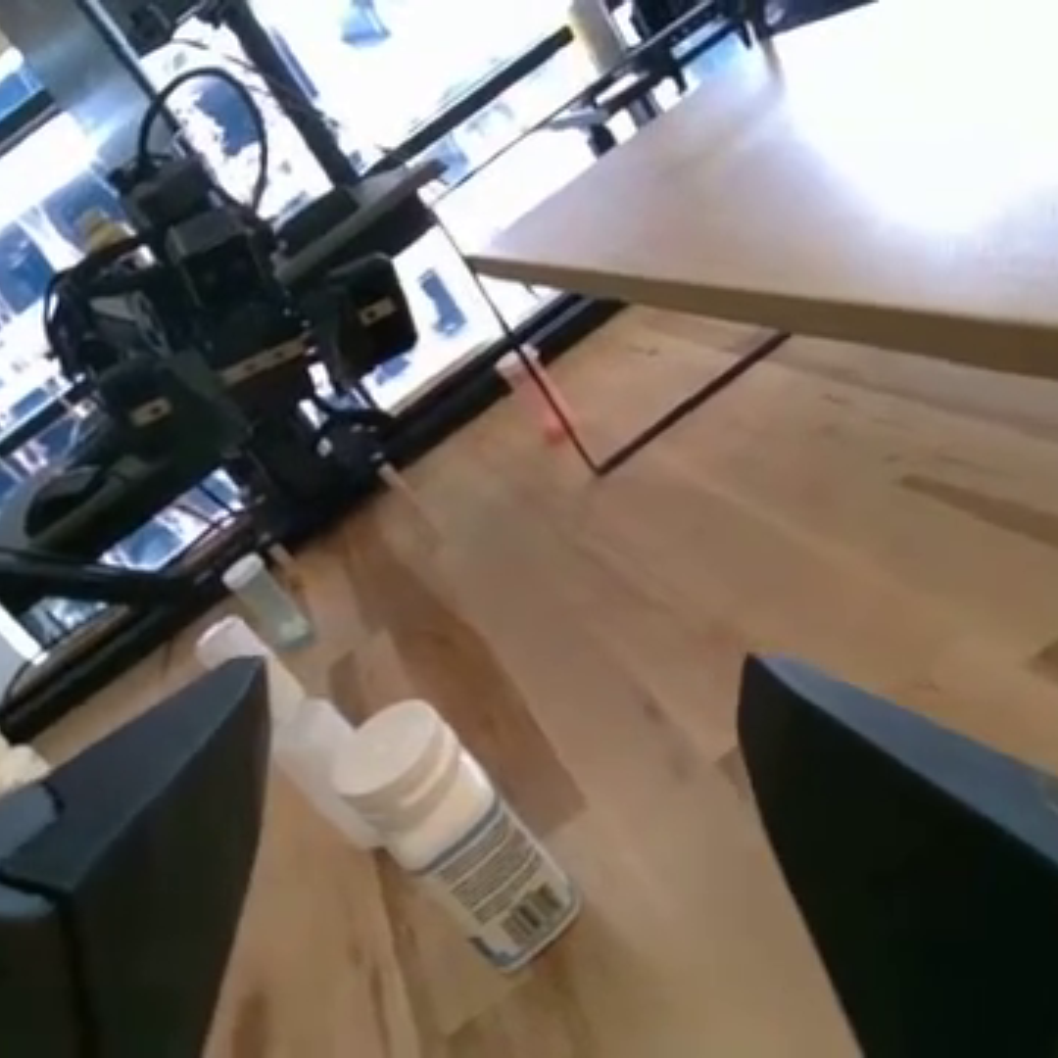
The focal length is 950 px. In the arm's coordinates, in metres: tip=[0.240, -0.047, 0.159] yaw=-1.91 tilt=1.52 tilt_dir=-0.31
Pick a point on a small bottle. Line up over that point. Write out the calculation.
Small bottle: at (412, 780)
Going straight down, the gripper lands: below the picture
Gap right in the picture ≈ -0.077 m
Gap up in the picture ≈ 0.136 m
Picture right, in the arm's axes = (cos(yaw), sin(yaw)) = (cos(-1.91), sin(-1.91)) = (-0.333, -0.943)
Picture up, in the arm's axes = (-sin(yaw), cos(yaw)) = (0.943, -0.333)
Move = gap right · picture right + gap up · picture up = -0.077 · (-0.333, -0.943) + 0.136 · (0.943, -0.333) = (0.154, 0.027) m
Target = tip + move = (0.240, -0.047) + (0.154, 0.027) = (0.394, -0.020) m
Distance to move = √(0.154² + 0.027²) = 0.156 m
Lined up to begin with (within 0.02 m)? 0.156 ≥ 0.02, so no
